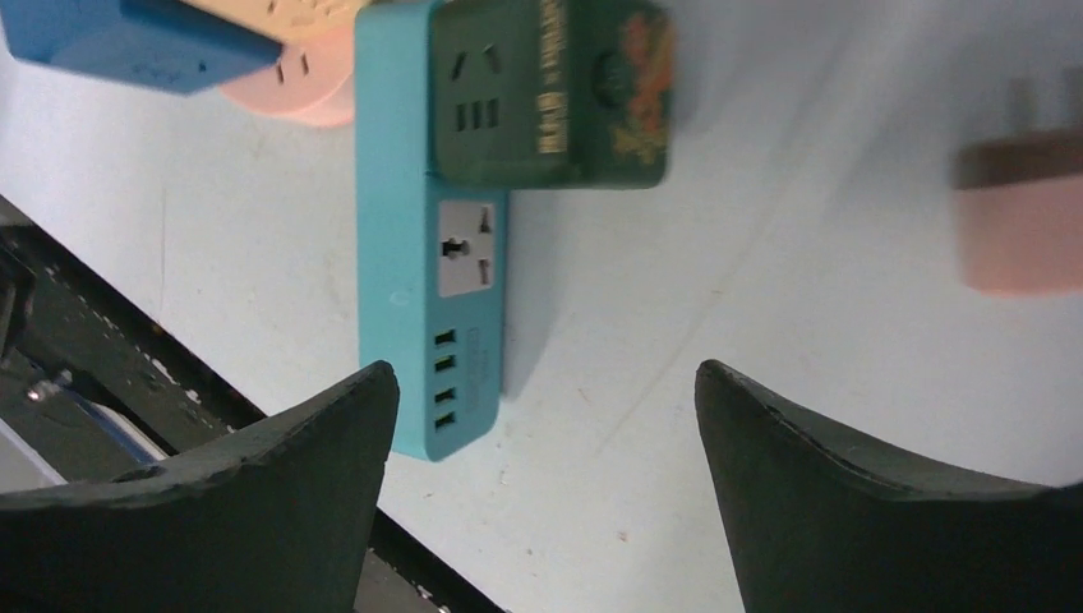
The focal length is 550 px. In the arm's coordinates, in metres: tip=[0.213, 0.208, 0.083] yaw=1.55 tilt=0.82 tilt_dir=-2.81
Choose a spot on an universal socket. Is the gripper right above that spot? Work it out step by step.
Universal socket: at (466, 249)
Going straight down, the gripper lands at: (612, 329)
Offset right in the picture ≈ -0.046 m
Offset up in the picture ≈ 0.032 m
Picture right, in the arm's axes = (cos(yaw), sin(yaw)) = (cos(1.55), sin(1.55)) = (0.021, 1.000)
Picture up, in the arm's axes = (-sin(yaw), cos(yaw)) = (-1.000, 0.021)
Move = offset right × picture right + offset up × picture up = -0.046 × (0.021, 1.000) + 0.032 × (-1.000, 0.021) = (-0.033, -0.045) m
Target = tip + move = (0.213, 0.208) + (-0.033, -0.045) = (0.180, 0.163) m
Distance to move = √((-0.033)² + (-0.045)²) = 0.056 m
Lined up (within 0.02 m)? 0.056 ≥ 0.02, so no
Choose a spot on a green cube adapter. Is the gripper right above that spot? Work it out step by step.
Green cube adapter: at (549, 90)
Going straight down, the gripper lands at: (612, 329)
Offset right in the picture ≈ 0.001 m
Offset up in the picture ≈ 0.075 m
Picture right, in the arm's axes = (cos(yaw), sin(yaw)) = (cos(1.55), sin(1.55)) = (0.021, 1.000)
Picture up, in the arm's axes = (-sin(yaw), cos(yaw)) = (-1.000, 0.021)
Move = offset right × picture right + offset up × picture up = 0.001 × (0.021, 1.000) + 0.075 × (-1.000, 0.021) = (-0.075, 0.003) m
Target = tip + move = (0.213, 0.208) + (-0.075, 0.003) = (0.138, 0.211) m
Distance to move = √((-0.075)² + 0.003²) = 0.075 m
Lined up (within 0.02 m)? 0.075 ≥ 0.02, so no
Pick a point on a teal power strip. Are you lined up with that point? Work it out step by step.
Teal power strip: at (427, 294)
Going straight down, the gripper lands at: (612, 329)
Offset right in the picture ≈ -0.049 m
Offset up in the picture ≈ 0.018 m
Picture right, in the arm's axes = (cos(yaw), sin(yaw)) = (cos(1.55), sin(1.55)) = (0.021, 1.000)
Picture up, in the arm's axes = (-sin(yaw), cos(yaw)) = (-1.000, 0.021)
Move = offset right × picture right + offset up × picture up = -0.049 × (0.021, 1.000) + 0.018 × (-1.000, 0.021) = (-0.019, -0.049) m
Target = tip + move = (0.213, 0.208) + (-0.019, -0.049) = (0.194, 0.159) m
Distance to move = √((-0.019)² + (-0.049)²) = 0.053 m
Lined up (within 0.02 m)? 0.053 ≥ 0.02, so no
